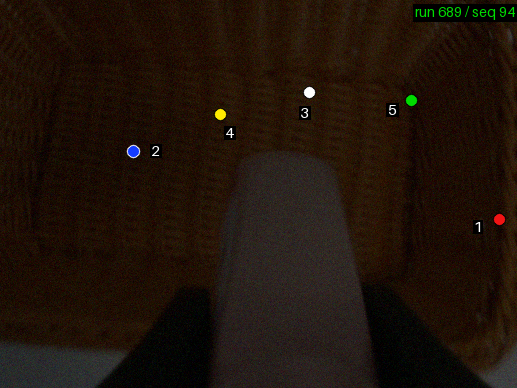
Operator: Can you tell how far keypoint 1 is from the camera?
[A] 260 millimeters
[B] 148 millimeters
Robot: [A] 260 millimeters
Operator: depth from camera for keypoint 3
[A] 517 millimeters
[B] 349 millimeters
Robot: [B] 349 millimeters
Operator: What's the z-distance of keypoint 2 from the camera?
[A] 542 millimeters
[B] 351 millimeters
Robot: [B] 351 millimeters
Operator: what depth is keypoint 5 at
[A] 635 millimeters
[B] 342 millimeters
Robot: [B] 342 millimeters
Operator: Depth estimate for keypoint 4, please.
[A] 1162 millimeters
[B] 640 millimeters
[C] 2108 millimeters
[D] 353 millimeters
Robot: [D] 353 millimeters
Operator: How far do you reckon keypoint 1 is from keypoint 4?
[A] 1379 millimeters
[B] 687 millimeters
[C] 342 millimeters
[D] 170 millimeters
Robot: [D] 170 millimeters
